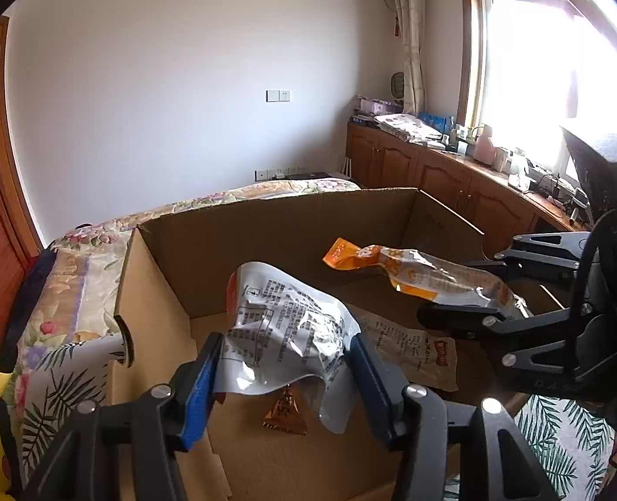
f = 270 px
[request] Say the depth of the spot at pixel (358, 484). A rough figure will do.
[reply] 14 cm
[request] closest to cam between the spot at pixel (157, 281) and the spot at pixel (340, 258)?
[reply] the spot at pixel (340, 258)
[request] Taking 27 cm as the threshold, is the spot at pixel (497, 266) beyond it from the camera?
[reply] no
